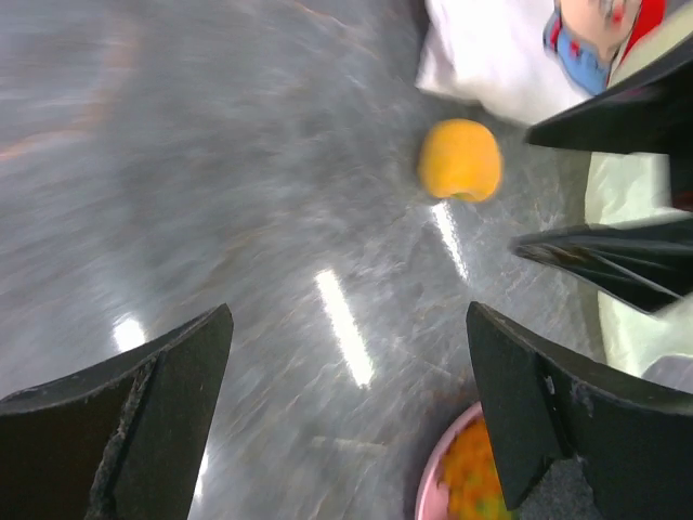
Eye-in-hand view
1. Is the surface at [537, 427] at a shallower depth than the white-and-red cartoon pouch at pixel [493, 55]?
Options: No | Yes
Yes
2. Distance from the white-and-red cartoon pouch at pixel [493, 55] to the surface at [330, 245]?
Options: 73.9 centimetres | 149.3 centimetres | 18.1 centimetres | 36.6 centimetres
18.1 centimetres
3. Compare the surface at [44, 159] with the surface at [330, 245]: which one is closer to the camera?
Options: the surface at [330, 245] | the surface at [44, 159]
the surface at [44, 159]
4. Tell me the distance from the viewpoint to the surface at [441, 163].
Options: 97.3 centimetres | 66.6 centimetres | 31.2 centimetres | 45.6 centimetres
31.2 centimetres
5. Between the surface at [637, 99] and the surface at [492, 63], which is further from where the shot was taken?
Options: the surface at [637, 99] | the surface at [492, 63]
the surface at [492, 63]
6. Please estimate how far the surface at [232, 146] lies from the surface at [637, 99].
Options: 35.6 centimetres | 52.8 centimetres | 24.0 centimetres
24.0 centimetres
